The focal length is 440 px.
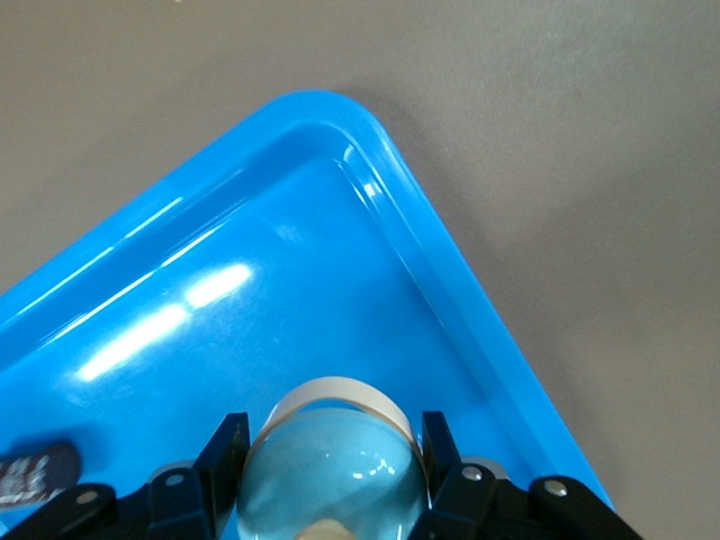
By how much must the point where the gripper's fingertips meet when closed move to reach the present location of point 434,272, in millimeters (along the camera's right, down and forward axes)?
(42, -59, 23)

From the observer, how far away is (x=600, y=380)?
8.64 inches

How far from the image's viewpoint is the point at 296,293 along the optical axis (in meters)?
0.22

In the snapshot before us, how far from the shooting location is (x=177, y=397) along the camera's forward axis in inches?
9.24

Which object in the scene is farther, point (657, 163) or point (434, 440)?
point (657, 163)

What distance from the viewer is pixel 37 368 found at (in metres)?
0.23

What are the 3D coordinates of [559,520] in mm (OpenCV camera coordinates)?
(42, 54, 93)

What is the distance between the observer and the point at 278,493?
4.87 inches

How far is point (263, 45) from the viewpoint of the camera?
20.4 cm

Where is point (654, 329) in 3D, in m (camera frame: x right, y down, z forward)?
(0.144, 0.028, 0.213)

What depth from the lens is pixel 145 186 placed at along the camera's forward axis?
21.9 centimetres

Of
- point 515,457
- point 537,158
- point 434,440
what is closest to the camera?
point 434,440

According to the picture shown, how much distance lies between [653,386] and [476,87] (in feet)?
0.57

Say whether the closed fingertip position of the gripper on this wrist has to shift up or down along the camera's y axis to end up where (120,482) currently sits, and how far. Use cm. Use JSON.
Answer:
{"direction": "down", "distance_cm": 6.0}

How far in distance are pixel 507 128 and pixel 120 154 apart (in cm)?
19.0

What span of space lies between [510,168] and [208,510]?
0.18 meters

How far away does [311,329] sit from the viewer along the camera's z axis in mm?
224

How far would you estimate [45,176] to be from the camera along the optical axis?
222mm

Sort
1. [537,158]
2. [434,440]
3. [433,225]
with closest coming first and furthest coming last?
[434,440] → [433,225] → [537,158]

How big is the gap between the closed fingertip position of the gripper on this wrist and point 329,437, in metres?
0.04

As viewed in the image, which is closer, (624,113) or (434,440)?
(434,440)

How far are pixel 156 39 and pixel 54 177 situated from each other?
0.09 m

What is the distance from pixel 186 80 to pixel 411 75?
0.355 feet

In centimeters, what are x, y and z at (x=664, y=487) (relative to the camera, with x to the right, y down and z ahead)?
(15.9, 11.4, 22.7)

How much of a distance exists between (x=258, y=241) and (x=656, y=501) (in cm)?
24.9

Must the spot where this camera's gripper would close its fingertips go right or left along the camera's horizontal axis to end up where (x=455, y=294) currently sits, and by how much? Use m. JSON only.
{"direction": "right", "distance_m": 0.051}

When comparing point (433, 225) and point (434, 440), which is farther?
point (433, 225)
